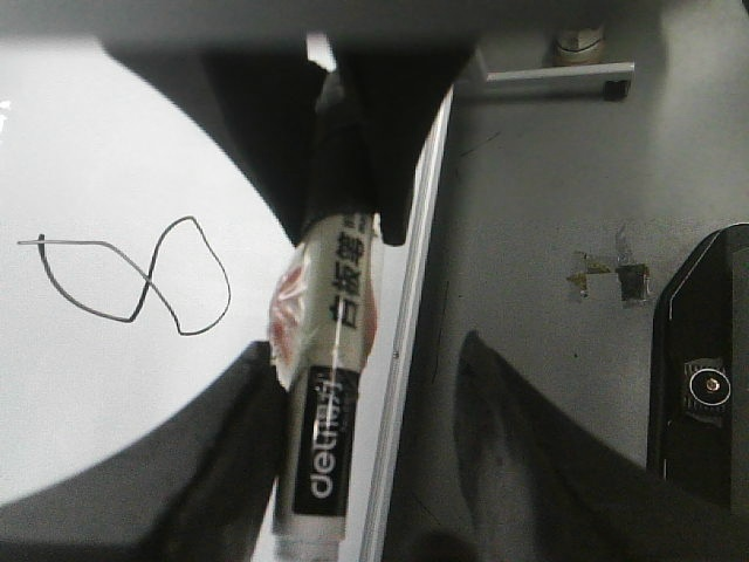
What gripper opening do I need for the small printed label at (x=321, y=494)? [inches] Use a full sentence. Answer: To fit around the small printed label at (x=321, y=494), the fingers should spread 0.4 in.
